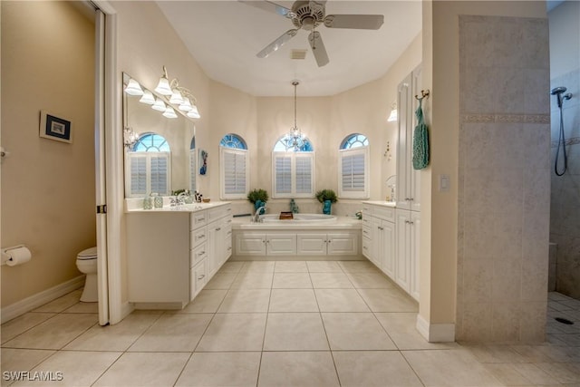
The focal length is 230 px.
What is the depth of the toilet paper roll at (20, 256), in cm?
197.2
